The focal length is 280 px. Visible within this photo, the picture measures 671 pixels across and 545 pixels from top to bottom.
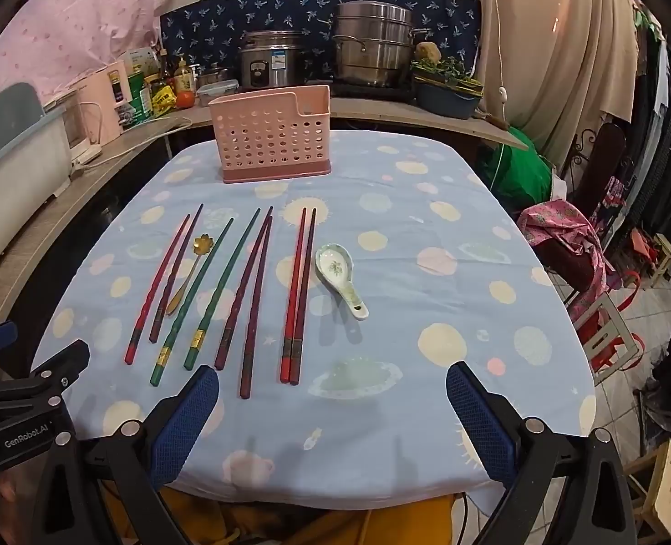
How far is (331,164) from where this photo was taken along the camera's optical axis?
18.75 inches

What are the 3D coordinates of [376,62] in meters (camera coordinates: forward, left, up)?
(0.713, -0.131, 0.676)

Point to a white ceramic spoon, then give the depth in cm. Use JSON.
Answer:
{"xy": [341, 280], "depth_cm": 28.1}

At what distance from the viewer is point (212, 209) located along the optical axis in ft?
1.262

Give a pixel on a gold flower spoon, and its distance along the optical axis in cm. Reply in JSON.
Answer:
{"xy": [191, 269], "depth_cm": 29.9}

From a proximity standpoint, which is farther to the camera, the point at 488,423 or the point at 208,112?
the point at 208,112

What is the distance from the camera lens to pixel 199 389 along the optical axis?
88 millimetres

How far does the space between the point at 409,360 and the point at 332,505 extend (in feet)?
0.446

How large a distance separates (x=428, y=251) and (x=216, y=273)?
24.5 cm

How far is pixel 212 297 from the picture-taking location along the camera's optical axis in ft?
0.879

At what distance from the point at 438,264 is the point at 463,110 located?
71.7 cm

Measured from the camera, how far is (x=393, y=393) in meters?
0.206

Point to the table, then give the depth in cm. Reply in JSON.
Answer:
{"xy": [393, 234], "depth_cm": 34.1}

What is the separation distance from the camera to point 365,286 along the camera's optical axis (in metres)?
0.283

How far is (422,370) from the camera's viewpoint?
21.9 centimetres

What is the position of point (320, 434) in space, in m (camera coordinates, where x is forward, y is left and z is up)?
(0.183, 0.011, -0.118)

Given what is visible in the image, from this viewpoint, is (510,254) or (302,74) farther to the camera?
(302,74)

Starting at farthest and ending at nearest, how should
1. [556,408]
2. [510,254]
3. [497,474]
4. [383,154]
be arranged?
[383,154]
[510,254]
[556,408]
[497,474]

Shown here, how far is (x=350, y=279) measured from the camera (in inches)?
11.22

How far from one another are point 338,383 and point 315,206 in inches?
9.78
